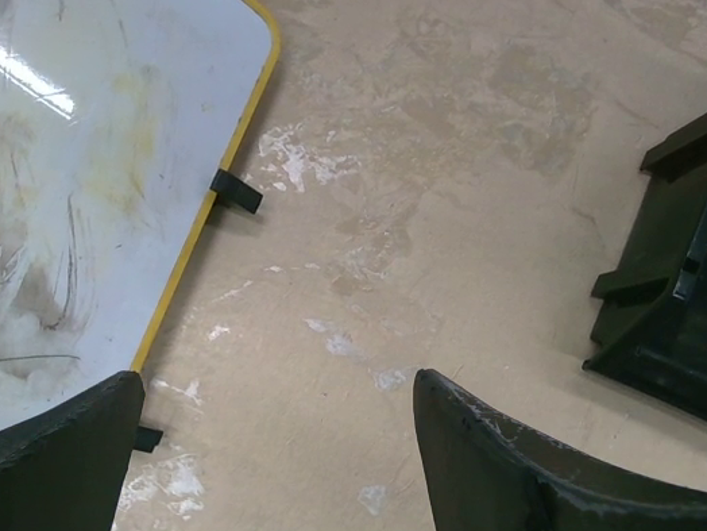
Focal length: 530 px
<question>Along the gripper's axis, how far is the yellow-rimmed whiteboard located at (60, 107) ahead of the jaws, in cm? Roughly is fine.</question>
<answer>Estimated 16 cm.</answer>
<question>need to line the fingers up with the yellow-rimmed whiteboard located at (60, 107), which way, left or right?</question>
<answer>Should be left.</answer>
